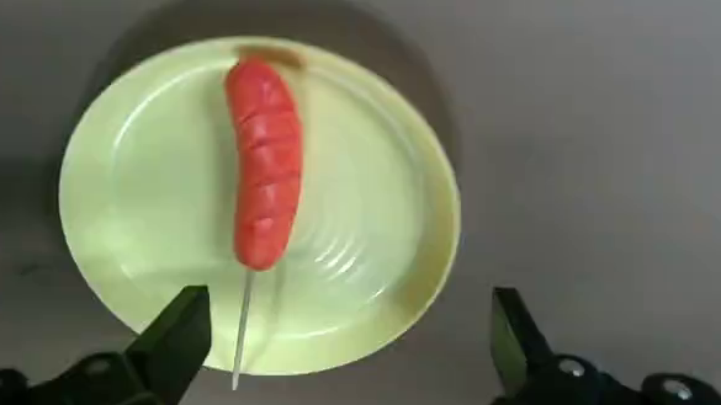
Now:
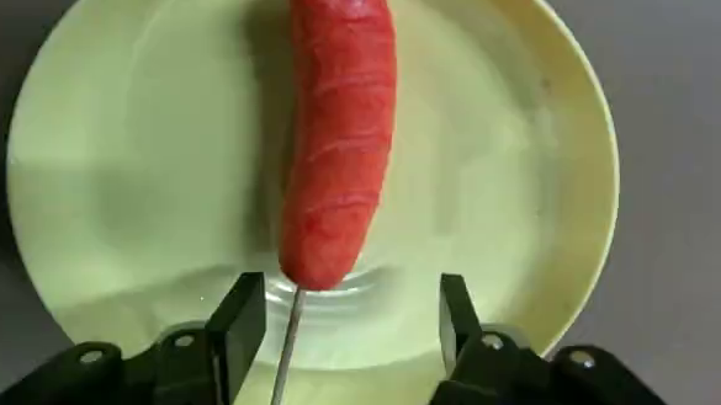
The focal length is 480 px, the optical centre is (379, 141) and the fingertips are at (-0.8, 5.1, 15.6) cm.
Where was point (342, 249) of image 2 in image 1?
[272, 244]
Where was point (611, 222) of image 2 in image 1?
[456, 226]
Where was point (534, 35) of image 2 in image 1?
[394, 109]
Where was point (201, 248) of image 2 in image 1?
[186, 246]
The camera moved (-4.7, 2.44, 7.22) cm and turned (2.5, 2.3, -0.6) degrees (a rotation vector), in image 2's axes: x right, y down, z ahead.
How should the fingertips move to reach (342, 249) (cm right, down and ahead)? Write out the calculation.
Match in image 1: (272, 244)
Lens distortion: small
Without the rotation = (272, 244) rotated by (-2.5, -2.3, 0.6) degrees = (249, 266)
Disparity in x = 249 - 342 = -93 px
Pixels from centre = 249 - 379 = -130 px
Depth = (focal length · move right - pixels from centre · move ahead) / disparity = (480 · (-4.7) - (-130) · 7.22) / (-93) = (-2256 - (-938.6)) / (-93) = -1317.4 / (-93) = 14.2 cm
Right of the camera = (x - centre x) · depth / focal length = (342 - 379) · 14.2 / 480 = -1.1 cm
Down from the camera = (y - centre y) · depth / focal length = (249 - 141) · 14.2 / 480 = 3.2 cm
From the fingertips = (right, down, depth) - fingertips = (-1.1, 3.2, 14.2) - (-0.8, 5.1, 15.6) = (-0.3, -1.9, -1.4) cm
Would the fingertips close on that exact spot? no
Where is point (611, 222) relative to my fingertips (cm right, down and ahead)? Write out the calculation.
Match in image 1: (456, 226)
Lens distortion: small
Without the rotation = (456, 226) rotated by (-2.5, -2.3, 0.6) degrees = (436, 248)
Disparity in x = 436 - 611 = -175 px
Pixels from centre = 436 - 379 = 57 px
Depth = (focal length · move right - pixels from centre · move ahead) / disparity = (480 · (-4.7) - 57 · 7.22) / (-175) = (-2256 - 411.54) / (-175) = -2667.54 / (-175) = 15.2 cm
Right of the camera = (x - centre x) · depth / focal length = (611 - 379) · 15.2 / 480 = 7.3 cm
Down from the camera = (y - centre y) · depth / focal length = (222 - 141) · 15.2 / 480 = 2.6 cm
From the fingertips = (right, down, depth) - fingertips = (7.3, 2.6, 15.2) - (-0.8, 5.1, 15.6) = (8.1, -2.5, -0.4) cm
Would the fingertips close on that exact spot? no
